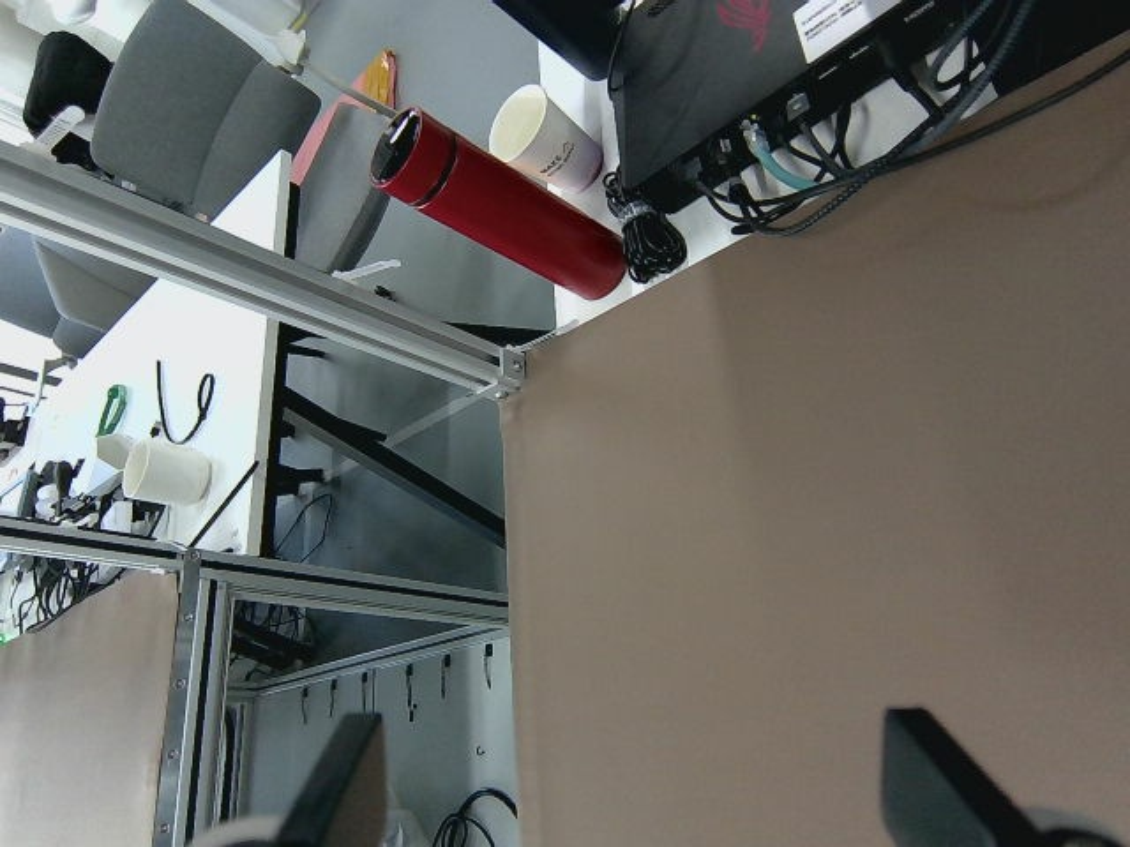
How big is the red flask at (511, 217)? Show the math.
Physical size: about 23.7 cm
Edges: (380, 139), (618, 281)
Size in pixels = sqrt((618 - 380)^2 + (281 - 139)^2) = 277 px
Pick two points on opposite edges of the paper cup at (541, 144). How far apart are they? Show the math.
Physical size: about 11.5 cm
Edges: (502, 104), (585, 188)
Size in pixels = sqrt((585 - 502)^2 + (188 - 104)^2) = 118 px
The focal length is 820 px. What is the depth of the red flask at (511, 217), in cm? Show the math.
Distance from the camera = focal length * physical size / size in pixels = 820 * 23.7 / 277 = 70.2 cm
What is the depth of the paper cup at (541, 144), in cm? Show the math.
Distance from the camera = focal length * physical size / size in pixels = 820 * 11.5 / 118 = 79.9 cm
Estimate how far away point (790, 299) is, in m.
0.553
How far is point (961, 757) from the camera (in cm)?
10.7
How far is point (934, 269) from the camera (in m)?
0.473
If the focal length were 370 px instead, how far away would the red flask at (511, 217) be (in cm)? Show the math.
Distance from the camera = focal length * physical size / size in pixels = 370 * 23.7 / 277 = 31.7 cm
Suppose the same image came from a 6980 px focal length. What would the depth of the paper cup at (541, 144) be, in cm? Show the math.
Distance from the camera = focal length * physical size / size in pixels = 6980 * 11.5 / 118 = 680.3 cm
